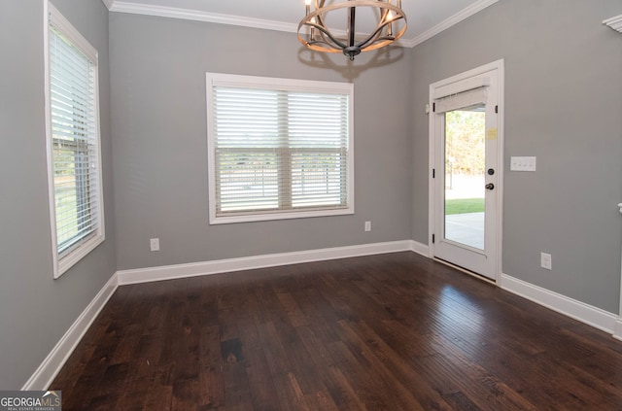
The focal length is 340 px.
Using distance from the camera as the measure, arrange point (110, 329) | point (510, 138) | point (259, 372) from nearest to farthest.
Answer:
point (259, 372) → point (110, 329) → point (510, 138)

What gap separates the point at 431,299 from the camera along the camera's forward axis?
3061mm

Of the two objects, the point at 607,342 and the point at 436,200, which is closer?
the point at 607,342

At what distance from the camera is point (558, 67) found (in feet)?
8.97

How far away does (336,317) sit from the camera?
2744 mm

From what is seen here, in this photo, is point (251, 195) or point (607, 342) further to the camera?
point (251, 195)

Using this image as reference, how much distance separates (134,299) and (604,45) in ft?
14.1

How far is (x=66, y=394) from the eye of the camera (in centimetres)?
182

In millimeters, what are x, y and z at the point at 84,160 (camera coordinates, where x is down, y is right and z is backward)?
(-357, -1811, -2709)

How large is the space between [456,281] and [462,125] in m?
1.71

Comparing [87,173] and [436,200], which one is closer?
[87,173]

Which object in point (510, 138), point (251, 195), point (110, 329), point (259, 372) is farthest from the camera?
point (251, 195)

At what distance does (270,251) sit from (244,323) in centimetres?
149

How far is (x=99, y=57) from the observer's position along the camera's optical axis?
120 inches

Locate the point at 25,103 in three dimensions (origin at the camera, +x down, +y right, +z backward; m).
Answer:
(-0.53, -1.47, -1.75)

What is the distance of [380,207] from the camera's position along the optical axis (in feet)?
15.0

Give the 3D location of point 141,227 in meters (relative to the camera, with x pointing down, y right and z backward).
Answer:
(0.24, -1.79, -3.58)

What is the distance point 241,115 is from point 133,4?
146cm

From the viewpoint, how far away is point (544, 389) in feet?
6.04

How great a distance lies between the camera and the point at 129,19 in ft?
11.2

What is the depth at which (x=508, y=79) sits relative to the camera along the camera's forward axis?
125 inches

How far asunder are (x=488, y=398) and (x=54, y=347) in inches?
97.6

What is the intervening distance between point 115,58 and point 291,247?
274 cm
